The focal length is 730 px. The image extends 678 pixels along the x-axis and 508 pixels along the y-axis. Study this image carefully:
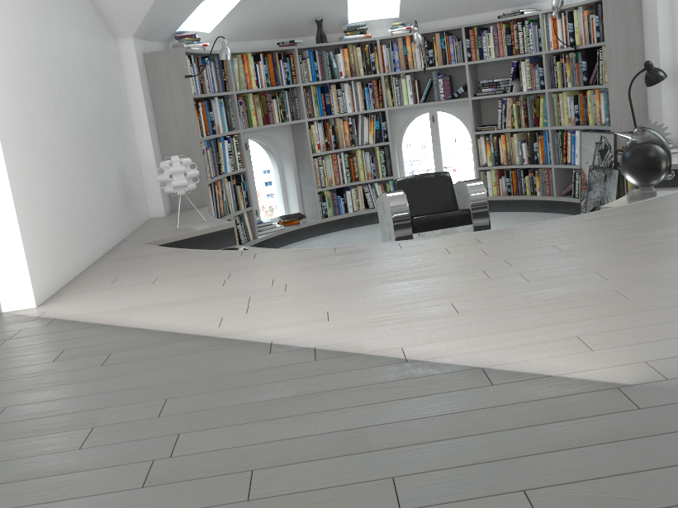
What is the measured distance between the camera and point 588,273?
291 centimetres

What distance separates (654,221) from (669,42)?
3.17 meters

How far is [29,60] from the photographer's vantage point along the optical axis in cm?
394

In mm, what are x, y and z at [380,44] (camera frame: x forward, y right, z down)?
(7935, 453, -2298)

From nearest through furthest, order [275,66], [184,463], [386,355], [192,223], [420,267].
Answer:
[184,463] → [386,355] → [420,267] → [192,223] → [275,66]

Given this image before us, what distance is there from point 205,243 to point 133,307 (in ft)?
6.33

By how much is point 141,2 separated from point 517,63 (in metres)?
3.93

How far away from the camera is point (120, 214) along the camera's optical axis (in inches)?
210

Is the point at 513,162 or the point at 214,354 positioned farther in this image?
the point at 513,162

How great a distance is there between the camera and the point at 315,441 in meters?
1.85

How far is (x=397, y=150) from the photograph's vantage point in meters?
8.66

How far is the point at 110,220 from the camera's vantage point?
5.04m

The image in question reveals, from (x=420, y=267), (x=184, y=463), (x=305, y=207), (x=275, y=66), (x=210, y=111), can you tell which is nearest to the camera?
(x=184, y=463)

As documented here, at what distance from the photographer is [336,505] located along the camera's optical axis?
1.56m

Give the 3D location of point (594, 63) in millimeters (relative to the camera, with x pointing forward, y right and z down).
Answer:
(6789, 2420, -1804)

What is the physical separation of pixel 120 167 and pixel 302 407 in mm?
3882

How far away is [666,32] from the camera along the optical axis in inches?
237

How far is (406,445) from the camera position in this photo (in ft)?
5.77

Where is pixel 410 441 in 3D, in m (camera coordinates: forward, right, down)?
(1.77, 0.17, 0.45)

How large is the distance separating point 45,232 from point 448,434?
2.80m

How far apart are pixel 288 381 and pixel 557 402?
0.81 metres

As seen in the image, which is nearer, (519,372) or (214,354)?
(519,372)

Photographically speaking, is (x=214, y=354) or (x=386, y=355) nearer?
(x=386, y=355)
